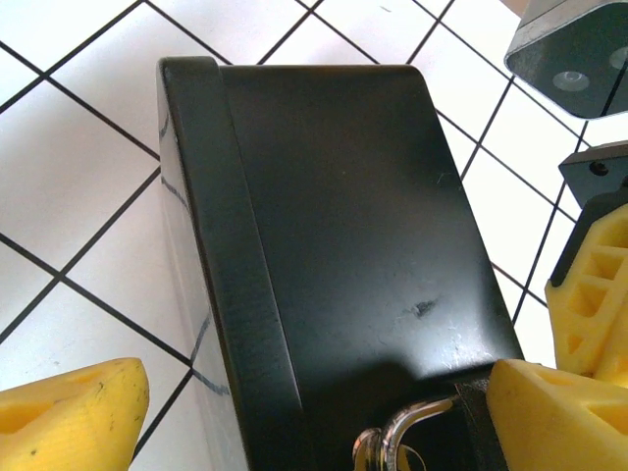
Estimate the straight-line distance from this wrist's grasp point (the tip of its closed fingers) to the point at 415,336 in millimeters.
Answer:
29

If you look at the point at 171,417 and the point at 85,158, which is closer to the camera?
the point at 171,417

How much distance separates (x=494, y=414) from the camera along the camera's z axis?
0.303 feet

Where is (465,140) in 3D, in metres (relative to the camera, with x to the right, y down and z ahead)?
(0.146, -0.092, 0.367)

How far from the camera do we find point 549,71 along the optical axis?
0.123 m

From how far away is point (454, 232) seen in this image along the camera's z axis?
117 mm

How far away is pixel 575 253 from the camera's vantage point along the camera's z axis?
12.9 centimetres

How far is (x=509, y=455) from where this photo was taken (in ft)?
0.281

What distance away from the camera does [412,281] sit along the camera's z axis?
4.25 inches

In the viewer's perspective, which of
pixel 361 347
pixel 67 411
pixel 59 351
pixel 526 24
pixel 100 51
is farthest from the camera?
pixel 100 51

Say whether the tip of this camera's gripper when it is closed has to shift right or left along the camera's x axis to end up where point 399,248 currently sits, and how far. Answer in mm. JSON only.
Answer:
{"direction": "right", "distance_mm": 23}

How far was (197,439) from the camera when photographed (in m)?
0.237

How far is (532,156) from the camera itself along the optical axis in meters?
0.388

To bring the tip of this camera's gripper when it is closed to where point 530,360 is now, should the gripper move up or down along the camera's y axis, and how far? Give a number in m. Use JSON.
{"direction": "down", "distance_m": 0.070}

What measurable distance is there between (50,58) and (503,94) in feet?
1.326

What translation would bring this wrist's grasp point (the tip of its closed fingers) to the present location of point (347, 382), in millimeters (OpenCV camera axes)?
(7, 1, 1)

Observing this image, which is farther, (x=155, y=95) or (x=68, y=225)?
(x=155, y=95)

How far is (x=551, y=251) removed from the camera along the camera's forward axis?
1.195ft

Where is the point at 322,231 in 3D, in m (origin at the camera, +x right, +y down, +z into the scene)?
(0.003, -0.002, 0.103)

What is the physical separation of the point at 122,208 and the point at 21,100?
0.098 metres

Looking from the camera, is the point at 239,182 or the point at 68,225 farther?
the point at 68,225

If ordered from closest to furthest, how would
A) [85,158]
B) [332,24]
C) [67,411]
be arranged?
[67,411] → [85,158] → [332,24]

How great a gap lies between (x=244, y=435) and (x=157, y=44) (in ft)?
0.997

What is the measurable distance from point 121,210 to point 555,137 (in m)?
0.423

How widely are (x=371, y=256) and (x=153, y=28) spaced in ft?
0.952

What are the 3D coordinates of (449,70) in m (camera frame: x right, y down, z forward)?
(0.137, -0.167, 0.385)
